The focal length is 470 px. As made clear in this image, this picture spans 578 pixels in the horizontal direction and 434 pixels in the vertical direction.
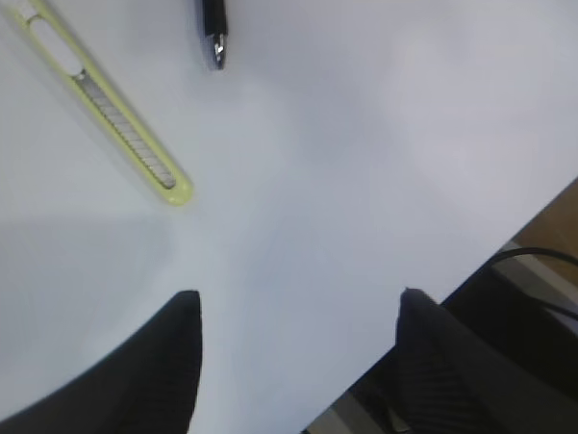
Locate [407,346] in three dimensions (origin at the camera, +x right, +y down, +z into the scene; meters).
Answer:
(0.027, 0.030, 0.111)

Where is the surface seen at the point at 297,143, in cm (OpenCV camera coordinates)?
(0.5, -3.9, 24.8)

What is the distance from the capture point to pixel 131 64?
0.752 feet

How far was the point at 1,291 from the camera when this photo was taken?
0.230 meters

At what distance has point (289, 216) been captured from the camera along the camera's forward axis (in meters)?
0.251

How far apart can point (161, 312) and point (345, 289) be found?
0.168m

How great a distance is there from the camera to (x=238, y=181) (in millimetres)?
245

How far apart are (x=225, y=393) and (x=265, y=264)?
0.071 m

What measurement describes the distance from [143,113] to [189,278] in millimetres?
86

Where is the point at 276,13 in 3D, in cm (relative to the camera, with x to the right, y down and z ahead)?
(-0.6, -10.4, 24.0)

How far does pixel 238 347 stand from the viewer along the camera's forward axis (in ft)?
0.834

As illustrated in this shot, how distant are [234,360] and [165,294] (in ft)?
0.166

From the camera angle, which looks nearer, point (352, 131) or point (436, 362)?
point (436, 362)

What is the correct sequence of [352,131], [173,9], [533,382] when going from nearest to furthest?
[533,382] → [173,9] → [352,131]

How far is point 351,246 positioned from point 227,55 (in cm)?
12.0

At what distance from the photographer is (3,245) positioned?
22.8cm

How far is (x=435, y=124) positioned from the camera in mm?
261

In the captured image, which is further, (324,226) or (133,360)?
(324,226)

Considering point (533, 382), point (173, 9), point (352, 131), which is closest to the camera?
point (533, 382)

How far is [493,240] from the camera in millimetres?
275

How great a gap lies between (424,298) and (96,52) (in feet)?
0.638

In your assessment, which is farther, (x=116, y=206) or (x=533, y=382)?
(x=116, y=206)

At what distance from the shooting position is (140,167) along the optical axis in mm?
231
